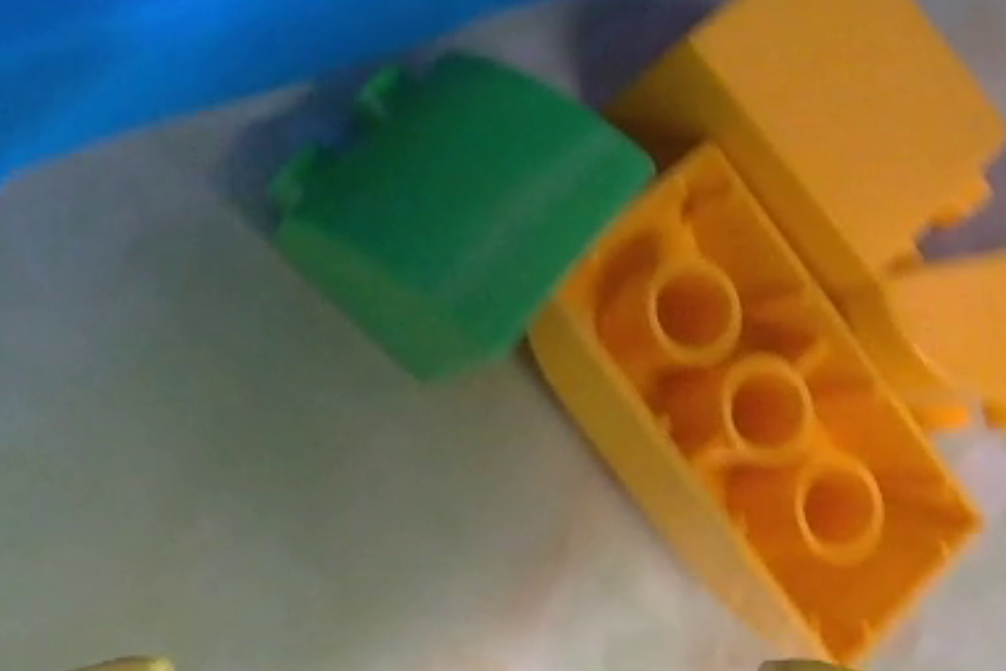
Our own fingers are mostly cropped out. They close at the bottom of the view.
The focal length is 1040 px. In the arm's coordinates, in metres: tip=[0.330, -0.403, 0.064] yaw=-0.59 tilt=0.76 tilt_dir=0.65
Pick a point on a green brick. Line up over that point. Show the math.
Green brick: pixel (460, 207)
Spot straight below the gripper: (364, 608)
Gap right in the picture ≈ 0.003 m
Gap up in the picture ≈ 0.045 m
Picture right, in the arm's axes = (cos(yaw), sin(yaw)) = (cos(-0.59), sin(-0.59)) = (0.831, -0.556)
Picture up, in the arm's axes = (-sin(yaw), cos(yaw)) = (0.556, 0.831)
Move = gap right * picture right + gap up * picture up = 0.003 * (0.831, -0.556) + 0.045 * (0.556, 0.831) = (0.028, 0.036) m
Target = tip + move = (0.330, -0.403) + (0.028, 0.036) = (0.358, -0.367) m
Length of the move = sqrt(0.028^2 + 0.036^2) = 0.046 m
Lined up before the move (within 0.02 m)? 0.046 >= 0.02, so no
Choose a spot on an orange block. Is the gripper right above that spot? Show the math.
Orange block: pixel (819, 96)
Spot straight below the gripper: (364, 608)
Gap right in the picture ≈ 0.049 m
Gap up in the picture ≈ 0.064 m
Picture right, in the arm's axes = (cos(yaw), sin(yaw)) = (cos(-0.59), sin(-0.59)) = (0.831, -0.556)
Picture up, in the arm's axes = (-sin(yaw), cos(yaw)) = (0.556, 0.831)
Move = gap right * picture right + gap up * picture up = 0.049 * (0.831, -0.556) + 0.064 * (0.556, 0.831) = (0.076, 0.026) m
Target = tip + move = (0.330, -0.403) + (0.076, 0.026) = (0.406, -0.377) m
Length of the move = sqrt(0.076^2 + 0.026^2) = 0.080 m
Lined up (within 0.02 m)? 0.080 >= 0.02, so no
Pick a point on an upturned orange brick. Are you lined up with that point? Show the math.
Upturned orange brick: pixel (756, 442)
Spot straight below the gripper: (364, 608)
Gap right in the picture ≈ 0.047 m
Gap up in the picture ≈ 0.022 m
Picture right, in the arm's axes = (cos(yaw), sin(yaw)) = (cos(-0.59), sin(-0.59)) = (0.831, -0.556)
Picture up, in the arm's axes = (-sin(yaw), cos(yaw)) = (0.556, 0.831)
Move = gap right * picture right + gap up * picture up = 0.047 * (0.831, -0.556) + 0.022 * (0.556, 0.831) = (0.051, -0.008) m
Target = tip + move = (0.330, -0.403) + (0.051, -0.008) = (0.381, -0.411) m
Length of the move = sqrt(0.051^2 + (-0.008)^2) = 0.052 m
Lined up (within 0.02 m)? 0.052 >= 0.02, so no
